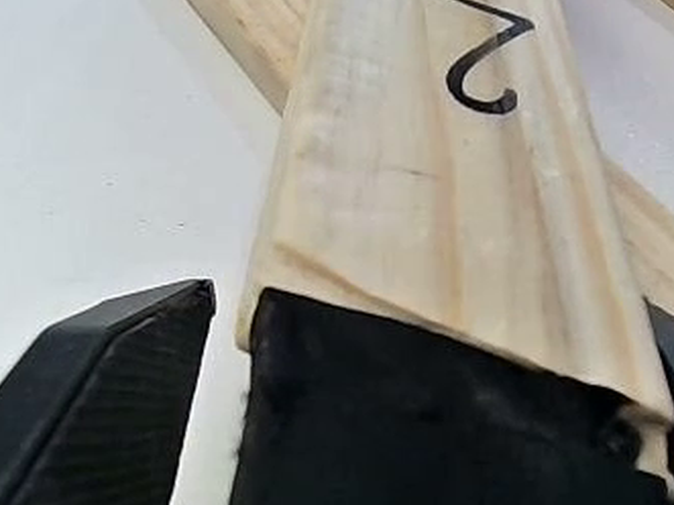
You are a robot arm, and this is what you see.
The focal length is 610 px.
The camera's distance to the spot at pixel 530,33 comes out to 9.4 cm.
The depth of the spot at pixel 565,261 is 7.3 cm.
Along the camera's viewing axis, the spot at pixel 84,165 is 13.2 cm out.
From where the picture was taken, the spot at pixel 485,334 is about 6.7 cm away.
Of the pair the spot at pixel 595,418 and the spot at pixel 503,74, the one farther out is the spot at pixel 503,74.
The spot at pixel 501,351 appears at a camera distance of 6.6 cm.
A straight line from the spot at pixel 485,334 to the spot at pixel 595,418 would be 1.4 cm long.
